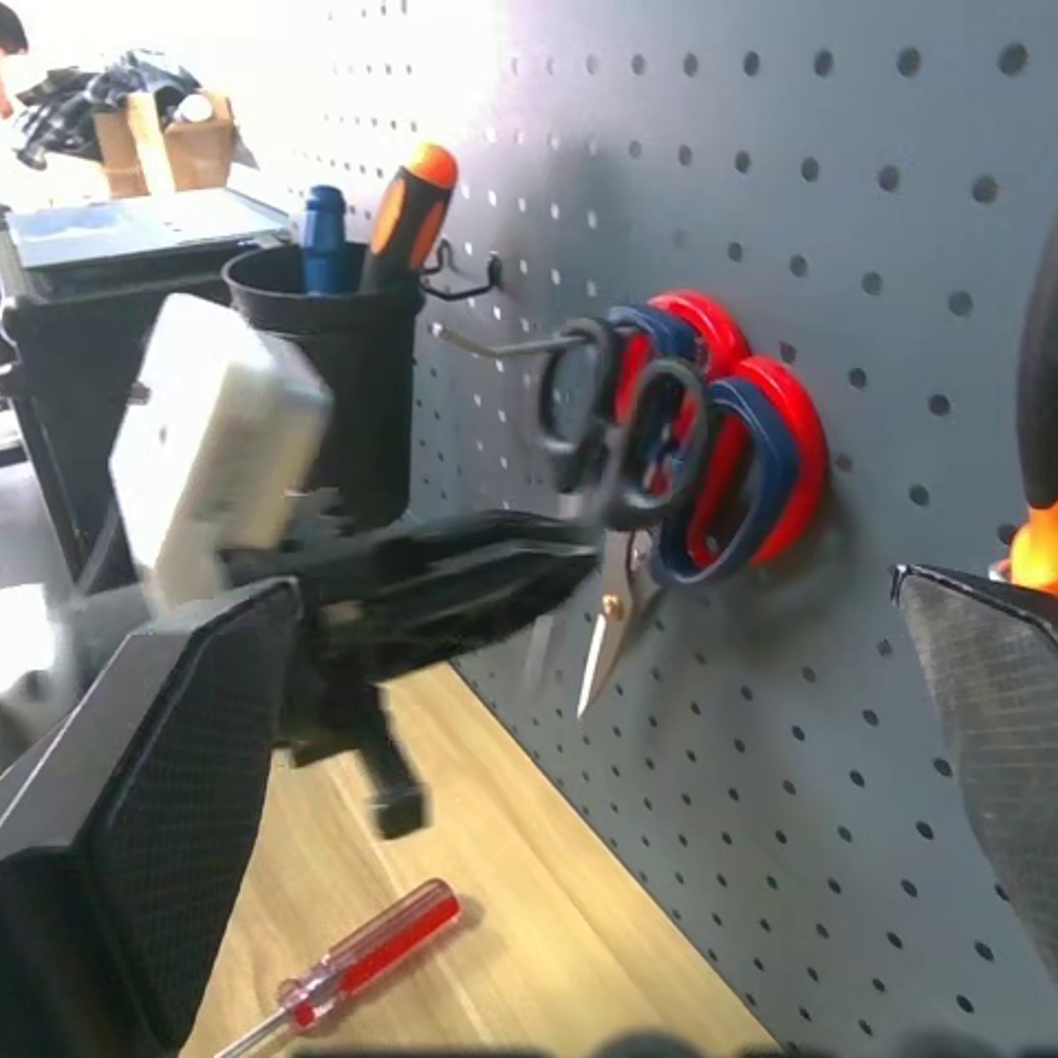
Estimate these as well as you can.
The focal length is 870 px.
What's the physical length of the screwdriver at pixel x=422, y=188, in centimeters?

about 6.0 cm

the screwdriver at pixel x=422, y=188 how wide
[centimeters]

about 2.5 cm

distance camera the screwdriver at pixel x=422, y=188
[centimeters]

about 35.0 cm

